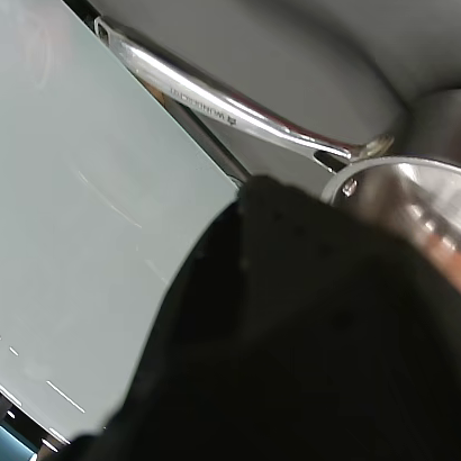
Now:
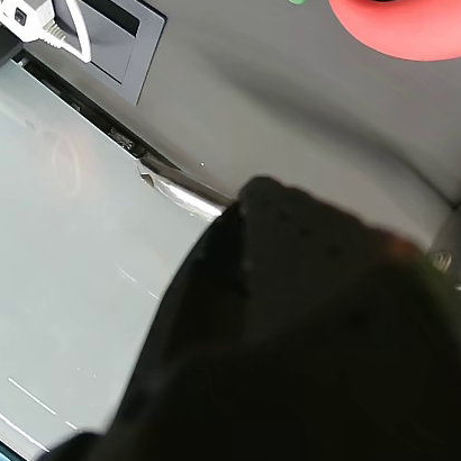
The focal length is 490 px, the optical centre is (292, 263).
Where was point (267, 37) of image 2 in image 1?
out of view
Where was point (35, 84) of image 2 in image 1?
out of view
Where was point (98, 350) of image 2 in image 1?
[26, 229]
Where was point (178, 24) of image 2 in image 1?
out of view
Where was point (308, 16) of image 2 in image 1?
out of view
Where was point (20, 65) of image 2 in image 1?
out of view
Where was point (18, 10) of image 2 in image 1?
out of view
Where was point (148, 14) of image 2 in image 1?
out of view
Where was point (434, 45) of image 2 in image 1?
out of view
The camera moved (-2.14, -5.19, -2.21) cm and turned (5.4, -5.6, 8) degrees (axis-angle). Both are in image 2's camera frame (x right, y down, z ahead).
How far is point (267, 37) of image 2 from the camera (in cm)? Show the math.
Same point in image 1: out of view, so can't triangulate
Estimated depth ~ 31.5 cm
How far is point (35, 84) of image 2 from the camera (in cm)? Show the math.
Same point in image 1: out of view, so can't triangulate
Estimated depth ~ 48.0 cm
